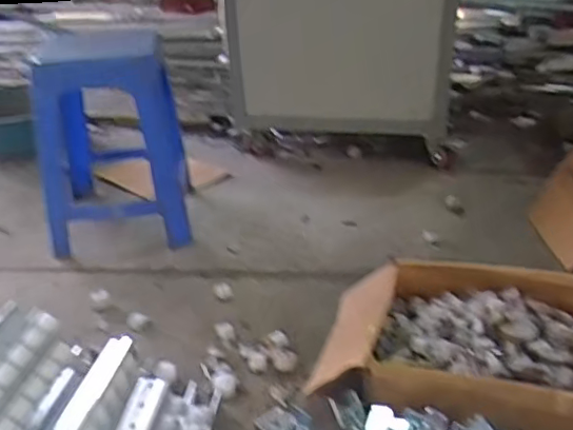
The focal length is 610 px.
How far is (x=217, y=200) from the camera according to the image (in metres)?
1.688

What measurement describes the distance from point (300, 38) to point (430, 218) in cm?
73.4

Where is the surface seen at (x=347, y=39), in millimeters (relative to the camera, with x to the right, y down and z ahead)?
(183, -531, 1855)

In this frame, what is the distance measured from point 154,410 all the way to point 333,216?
2.597 ft

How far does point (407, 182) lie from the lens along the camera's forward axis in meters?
1.740

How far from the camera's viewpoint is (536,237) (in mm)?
1577

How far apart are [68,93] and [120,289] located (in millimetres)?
502

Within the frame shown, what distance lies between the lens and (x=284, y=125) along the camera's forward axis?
6.786 ft

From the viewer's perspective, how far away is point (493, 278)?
3.652ft

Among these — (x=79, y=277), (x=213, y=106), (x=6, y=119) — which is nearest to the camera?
(x=79, y=277)

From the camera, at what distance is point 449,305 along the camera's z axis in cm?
105.8

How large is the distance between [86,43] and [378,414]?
111.9 centimetres

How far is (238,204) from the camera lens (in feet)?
5.432

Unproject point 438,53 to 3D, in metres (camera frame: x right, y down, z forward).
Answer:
(0.429, -0.456, 1.729)

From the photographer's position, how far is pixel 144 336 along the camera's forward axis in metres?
1.175

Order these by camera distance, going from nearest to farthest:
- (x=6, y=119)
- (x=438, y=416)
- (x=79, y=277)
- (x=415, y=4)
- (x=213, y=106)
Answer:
(x=438, y=416) < (x=79, y=277) < (x=415, y=4) < (x=6, y=119) < (x=213, y=106)

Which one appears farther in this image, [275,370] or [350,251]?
[350,251]

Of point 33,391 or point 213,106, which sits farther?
point 213,106

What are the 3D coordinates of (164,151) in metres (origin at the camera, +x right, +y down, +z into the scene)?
(-0.280, -0.147, 1.412)

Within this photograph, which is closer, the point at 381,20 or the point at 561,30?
the point at 381,20

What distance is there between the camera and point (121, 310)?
1240 mm

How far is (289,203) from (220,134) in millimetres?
682

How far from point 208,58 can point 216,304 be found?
1804 mm
